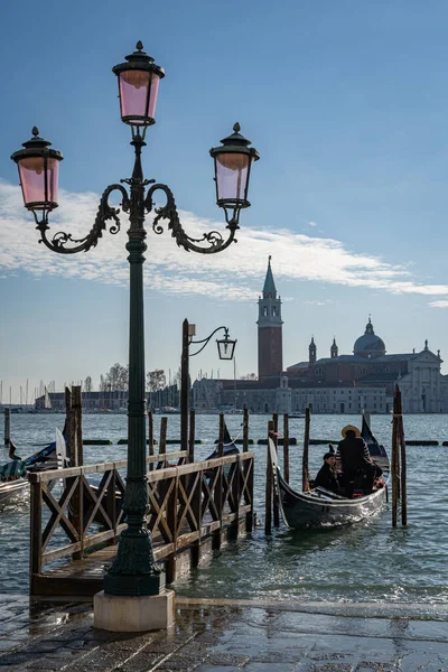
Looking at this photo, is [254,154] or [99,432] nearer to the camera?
[254,154]

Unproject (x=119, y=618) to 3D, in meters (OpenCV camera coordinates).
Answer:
(-0.54, 1.46, 4.83)

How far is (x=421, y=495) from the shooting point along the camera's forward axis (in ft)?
62.0

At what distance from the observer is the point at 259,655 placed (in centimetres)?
441

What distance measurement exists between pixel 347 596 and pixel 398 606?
8.13ft

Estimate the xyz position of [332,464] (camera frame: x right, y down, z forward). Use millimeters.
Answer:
(1484, 1761, 12828)

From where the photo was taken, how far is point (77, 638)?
186 inches

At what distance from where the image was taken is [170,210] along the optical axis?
5.22 metres

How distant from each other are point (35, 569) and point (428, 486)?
16247mm

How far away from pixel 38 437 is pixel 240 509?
1739 inches

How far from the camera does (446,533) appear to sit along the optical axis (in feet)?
41.9

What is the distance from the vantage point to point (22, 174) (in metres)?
5.27

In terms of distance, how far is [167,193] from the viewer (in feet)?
17.0

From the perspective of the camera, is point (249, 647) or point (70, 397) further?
point (70, 397)

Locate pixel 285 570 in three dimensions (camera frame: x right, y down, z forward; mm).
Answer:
(610, 2343, 9328)

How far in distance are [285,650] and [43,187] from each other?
9.15 ft

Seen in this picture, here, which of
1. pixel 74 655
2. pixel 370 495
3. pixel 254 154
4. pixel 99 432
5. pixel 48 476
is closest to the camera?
pixel 74 655

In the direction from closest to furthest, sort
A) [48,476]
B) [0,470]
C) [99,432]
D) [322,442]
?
1. [48,476]
2. [0,470]
3. [322,442]
4. [99,432]

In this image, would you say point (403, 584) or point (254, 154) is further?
point (403, 584)

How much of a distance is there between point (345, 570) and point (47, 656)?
559 centimetres

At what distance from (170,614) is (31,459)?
563 inches

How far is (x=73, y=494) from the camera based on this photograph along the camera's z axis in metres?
7.07

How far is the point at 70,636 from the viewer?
4.78 m
